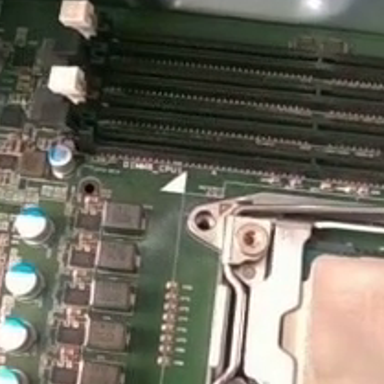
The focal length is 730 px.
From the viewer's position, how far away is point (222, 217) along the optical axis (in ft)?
0.638

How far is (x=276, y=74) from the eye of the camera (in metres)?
0.209

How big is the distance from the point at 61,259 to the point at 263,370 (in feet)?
0.196

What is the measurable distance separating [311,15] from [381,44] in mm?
22

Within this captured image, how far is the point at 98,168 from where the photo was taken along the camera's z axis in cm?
20.0

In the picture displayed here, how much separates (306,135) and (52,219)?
0.073m

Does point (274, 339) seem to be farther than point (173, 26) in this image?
No

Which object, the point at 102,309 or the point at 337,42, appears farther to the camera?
the point at 337,42

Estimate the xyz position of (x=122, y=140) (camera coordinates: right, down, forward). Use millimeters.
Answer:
(-19, -14, 200)

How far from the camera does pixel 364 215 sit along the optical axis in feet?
0.641

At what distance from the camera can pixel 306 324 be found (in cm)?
18.2

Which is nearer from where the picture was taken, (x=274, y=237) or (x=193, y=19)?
(x=274, y=237)

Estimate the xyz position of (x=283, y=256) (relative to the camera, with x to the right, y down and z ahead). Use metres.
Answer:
(0.023, 0.016, 0.187)

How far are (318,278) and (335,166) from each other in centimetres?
3.4

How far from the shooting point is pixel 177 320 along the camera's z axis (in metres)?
0.188

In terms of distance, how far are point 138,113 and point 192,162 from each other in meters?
0.020

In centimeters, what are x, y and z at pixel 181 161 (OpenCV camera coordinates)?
(-0.3, -0.9, 20.1)

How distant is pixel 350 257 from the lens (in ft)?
0.613

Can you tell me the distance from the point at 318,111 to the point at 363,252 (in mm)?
43

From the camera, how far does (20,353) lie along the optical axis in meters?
0.183

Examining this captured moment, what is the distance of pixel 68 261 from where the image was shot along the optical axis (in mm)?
192
